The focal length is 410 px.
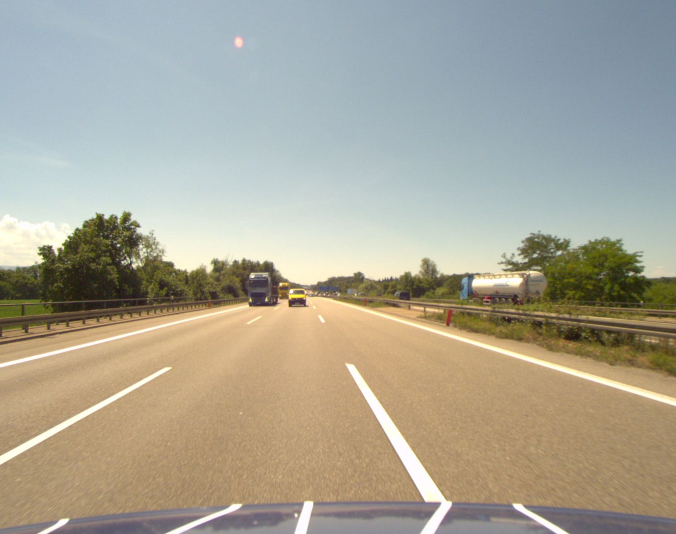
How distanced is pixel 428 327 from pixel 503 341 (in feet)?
14.5

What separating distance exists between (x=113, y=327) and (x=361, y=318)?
42.4 ft

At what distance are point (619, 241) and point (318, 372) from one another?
2095 inches

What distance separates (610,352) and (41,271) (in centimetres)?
4130

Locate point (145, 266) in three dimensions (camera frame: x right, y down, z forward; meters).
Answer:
(-23.03, -0.05, 46.91)

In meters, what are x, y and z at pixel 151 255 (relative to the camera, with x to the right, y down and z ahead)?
(-23.05, -1.29, 48.53)

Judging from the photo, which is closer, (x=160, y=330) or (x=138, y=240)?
(x=160, y=330)

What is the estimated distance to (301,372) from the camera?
8.33 metres

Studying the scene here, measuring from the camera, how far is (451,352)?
10680 mm

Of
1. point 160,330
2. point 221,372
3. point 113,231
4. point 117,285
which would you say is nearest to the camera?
point 221,372

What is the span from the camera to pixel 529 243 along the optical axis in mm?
58382

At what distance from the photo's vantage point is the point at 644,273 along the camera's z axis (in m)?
48.5

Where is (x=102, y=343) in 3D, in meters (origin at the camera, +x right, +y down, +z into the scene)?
(-8.18, 2.66, 13.36)

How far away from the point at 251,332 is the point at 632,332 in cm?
1223

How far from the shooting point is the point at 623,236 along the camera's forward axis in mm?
50019

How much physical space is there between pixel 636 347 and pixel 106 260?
36381 millimetres

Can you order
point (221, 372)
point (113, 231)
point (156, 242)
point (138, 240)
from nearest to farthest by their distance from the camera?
1. point (221, 372)
2. point (113, 231)
3. point (138, 240)
4. point (156, 242)

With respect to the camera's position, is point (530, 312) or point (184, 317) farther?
point (184, 317)

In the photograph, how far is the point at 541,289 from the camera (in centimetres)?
3557

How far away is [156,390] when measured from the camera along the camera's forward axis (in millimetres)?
6781

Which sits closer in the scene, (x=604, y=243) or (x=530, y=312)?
(x=530, y=312)

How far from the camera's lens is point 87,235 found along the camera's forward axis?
35.8 m

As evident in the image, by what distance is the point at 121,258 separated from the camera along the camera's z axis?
129 ft
